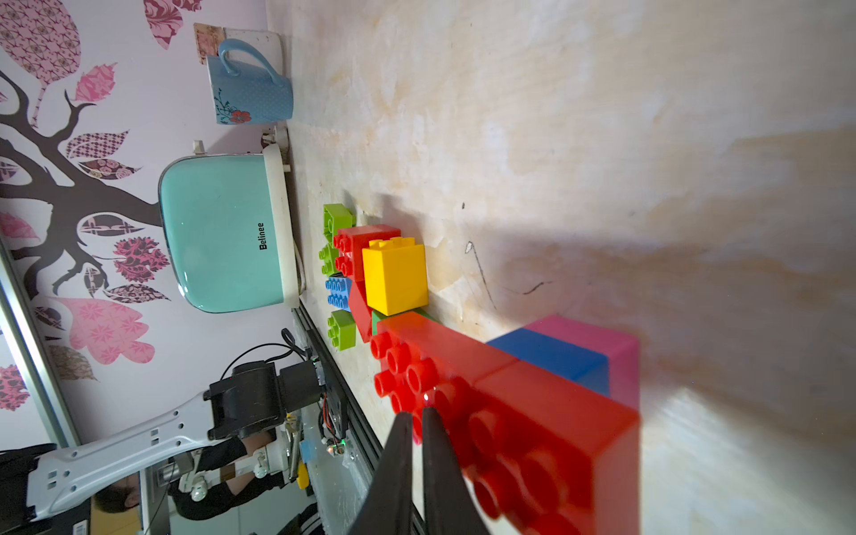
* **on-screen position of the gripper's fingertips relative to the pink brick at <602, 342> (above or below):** below
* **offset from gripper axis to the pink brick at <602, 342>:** right by 6.0 cm, up by 2.1 cm
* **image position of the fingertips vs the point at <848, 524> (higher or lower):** higher
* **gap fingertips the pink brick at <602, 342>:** 6.5 cm
